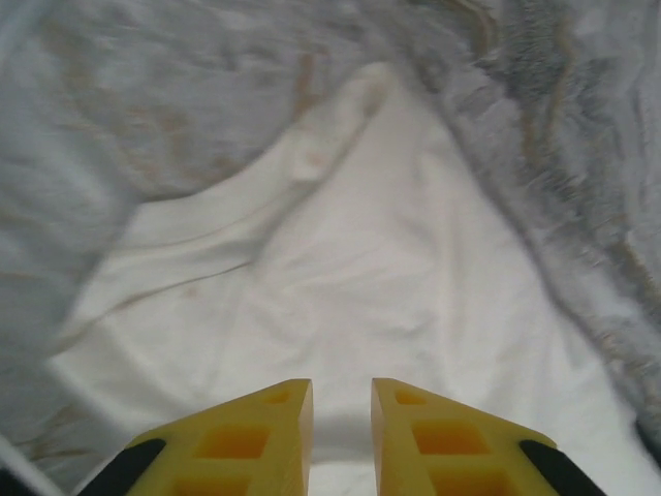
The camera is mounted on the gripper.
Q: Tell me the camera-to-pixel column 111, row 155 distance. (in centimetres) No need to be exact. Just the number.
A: 21
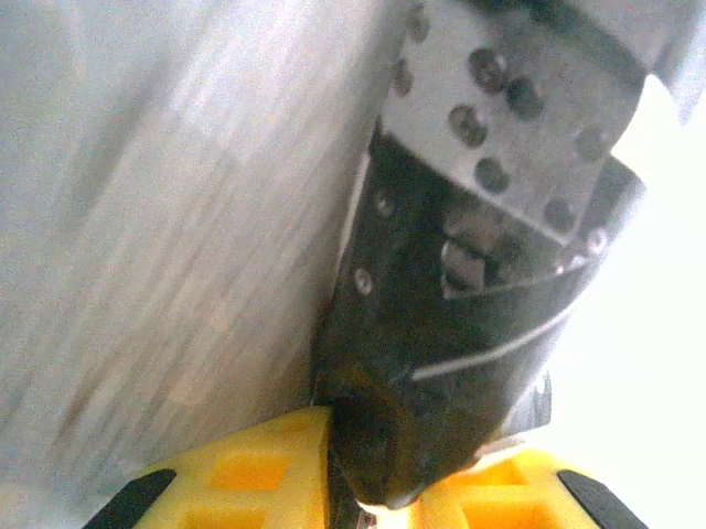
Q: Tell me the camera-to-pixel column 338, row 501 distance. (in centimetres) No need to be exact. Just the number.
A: 7
